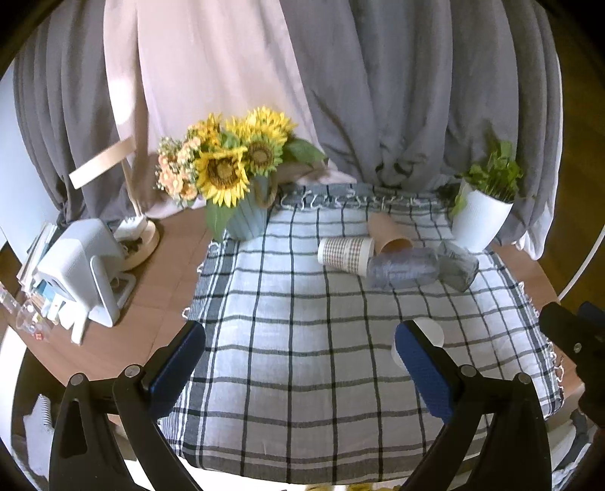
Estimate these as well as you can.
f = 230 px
what is distance of the surface at (202, 125) to the camera
[millimetres] 340
The surface at (442, 186) — depth? [millimetres] 547
From this vantage point, how far off is the surface at (438, 182)? [millimetres] 549
the depth at the surface at (348, 176)? [millimetres] 602
What's the camera depth reading for the surface at (138, 296)? [millimetres] 407
i need the depth for the surface at (418, 109)
[millimetres] 390
Depth to the surface at (303, 229), please. [millimetres] 525
Tell me the distance between the surface at (438, 182) and the surface at (348, 176). [millimetres] 265
